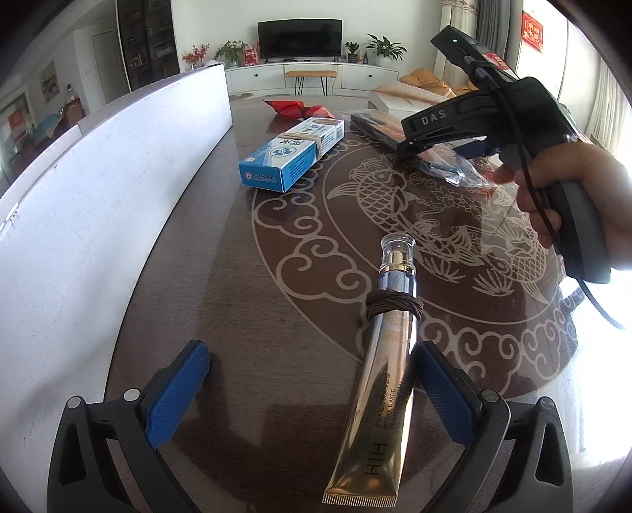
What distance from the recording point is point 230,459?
0.084 meters

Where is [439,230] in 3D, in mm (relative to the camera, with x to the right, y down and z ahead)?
(101, -33, 169)

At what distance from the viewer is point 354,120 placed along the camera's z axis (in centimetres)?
27.9

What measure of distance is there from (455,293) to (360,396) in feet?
0.301

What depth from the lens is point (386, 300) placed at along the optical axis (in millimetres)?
114

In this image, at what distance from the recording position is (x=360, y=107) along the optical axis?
34.9cm

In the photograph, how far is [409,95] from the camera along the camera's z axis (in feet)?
1.106

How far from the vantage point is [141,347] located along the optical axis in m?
0.114

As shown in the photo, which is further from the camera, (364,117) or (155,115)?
(364,117)

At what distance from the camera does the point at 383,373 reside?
0.314 feet

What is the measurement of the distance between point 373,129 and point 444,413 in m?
0.296

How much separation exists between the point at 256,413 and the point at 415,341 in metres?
0.083

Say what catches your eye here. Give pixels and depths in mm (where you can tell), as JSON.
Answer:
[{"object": "long white panel", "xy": [99, 178]}, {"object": "gold cream tube", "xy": [383, 375], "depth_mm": 95}, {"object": "red candy packet", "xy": [296, 109], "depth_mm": 282}, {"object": "bagged case", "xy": [442, 162], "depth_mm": 204}]

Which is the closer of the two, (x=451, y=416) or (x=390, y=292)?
(x=451, y=416)

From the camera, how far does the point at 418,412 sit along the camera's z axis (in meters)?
0.097

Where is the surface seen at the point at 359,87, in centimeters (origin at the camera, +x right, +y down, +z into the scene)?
(53.9, -198.9, 202.8)

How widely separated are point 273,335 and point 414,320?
72mm
